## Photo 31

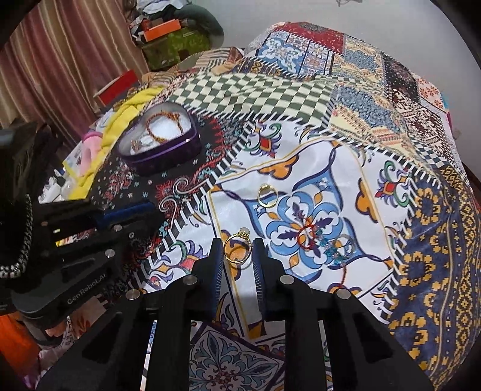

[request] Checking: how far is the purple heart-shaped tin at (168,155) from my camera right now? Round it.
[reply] 18 cm
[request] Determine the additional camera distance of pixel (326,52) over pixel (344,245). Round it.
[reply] 25 cm
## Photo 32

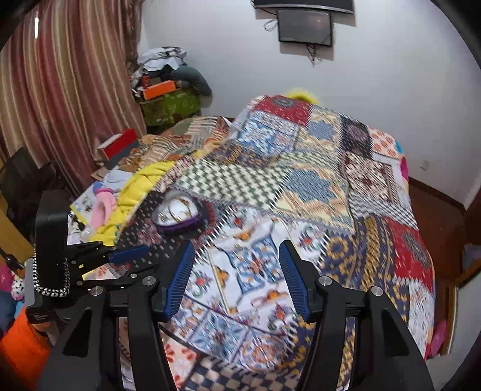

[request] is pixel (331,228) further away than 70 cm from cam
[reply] no
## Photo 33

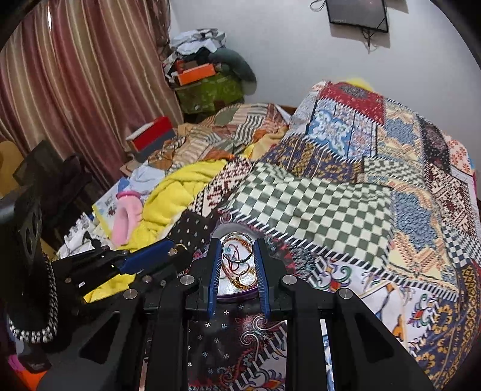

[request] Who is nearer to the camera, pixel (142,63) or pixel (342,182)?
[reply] pixel (342,182)
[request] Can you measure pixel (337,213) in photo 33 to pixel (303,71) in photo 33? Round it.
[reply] 135 cm
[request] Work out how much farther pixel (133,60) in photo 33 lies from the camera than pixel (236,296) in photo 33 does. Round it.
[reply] 92 cm
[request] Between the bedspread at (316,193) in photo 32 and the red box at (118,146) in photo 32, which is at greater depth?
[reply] the red box
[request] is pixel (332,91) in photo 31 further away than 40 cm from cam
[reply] no
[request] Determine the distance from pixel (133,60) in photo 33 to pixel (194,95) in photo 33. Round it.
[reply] 69 cm
